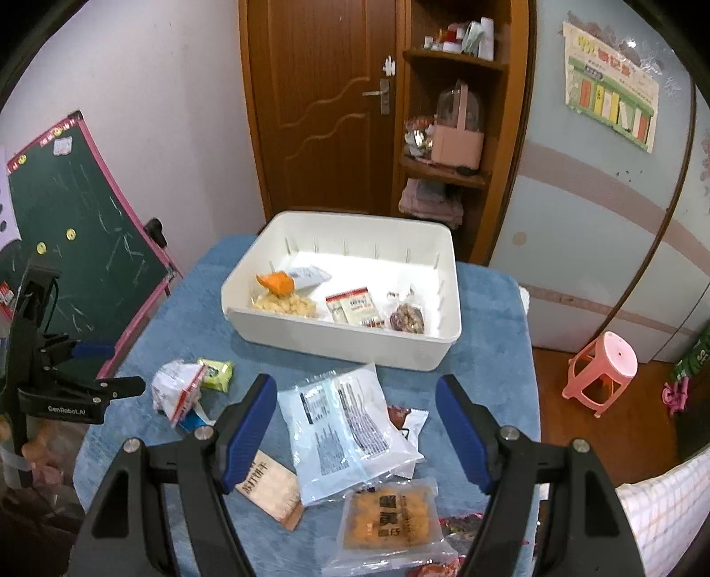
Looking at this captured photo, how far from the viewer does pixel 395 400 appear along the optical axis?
0.317 metres

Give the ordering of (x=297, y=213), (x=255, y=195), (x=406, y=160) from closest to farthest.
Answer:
(x=297, y=213) → (x=406, y=160) → (x=255, y=195)

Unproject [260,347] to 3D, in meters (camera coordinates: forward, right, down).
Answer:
(0.374, -0.138, 0.061)

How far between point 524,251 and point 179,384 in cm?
101.0

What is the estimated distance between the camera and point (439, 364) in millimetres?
332

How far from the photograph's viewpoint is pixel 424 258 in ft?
1.572

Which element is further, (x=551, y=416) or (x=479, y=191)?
(x=551, y=416)

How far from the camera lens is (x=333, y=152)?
4.352 ft

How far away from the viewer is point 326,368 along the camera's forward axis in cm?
35.1

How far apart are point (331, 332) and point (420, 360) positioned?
0.114 m

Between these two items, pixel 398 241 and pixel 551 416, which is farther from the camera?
pixel 551 416

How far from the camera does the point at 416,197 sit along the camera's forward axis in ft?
3.610

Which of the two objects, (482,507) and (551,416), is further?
(551,416)

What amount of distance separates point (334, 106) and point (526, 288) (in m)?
1.252

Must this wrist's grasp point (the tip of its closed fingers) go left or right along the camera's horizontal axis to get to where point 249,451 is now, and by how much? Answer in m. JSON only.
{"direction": "left", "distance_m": 0.038}

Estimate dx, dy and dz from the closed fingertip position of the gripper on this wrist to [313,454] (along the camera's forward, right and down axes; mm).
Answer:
(117, -44, 116)

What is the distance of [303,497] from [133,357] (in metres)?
0.378

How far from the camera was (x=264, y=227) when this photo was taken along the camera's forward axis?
5.735 feet

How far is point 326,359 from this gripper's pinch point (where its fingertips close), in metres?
0.238

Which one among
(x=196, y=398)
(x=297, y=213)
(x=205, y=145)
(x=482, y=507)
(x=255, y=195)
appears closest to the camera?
(x=482, y=507)

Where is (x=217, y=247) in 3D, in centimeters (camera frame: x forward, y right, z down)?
(55.7, -31.7, -13.3)

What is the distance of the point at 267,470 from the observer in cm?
24.6

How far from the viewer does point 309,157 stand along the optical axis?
137.2 centimetres

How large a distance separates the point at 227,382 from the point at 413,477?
26.3 cm

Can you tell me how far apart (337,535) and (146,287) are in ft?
2.571

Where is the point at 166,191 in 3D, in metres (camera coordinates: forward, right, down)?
(0.867, -0.799, -0.481)

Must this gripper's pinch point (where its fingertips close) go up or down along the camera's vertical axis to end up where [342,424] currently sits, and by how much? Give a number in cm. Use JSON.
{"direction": "down", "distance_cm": 8.5}
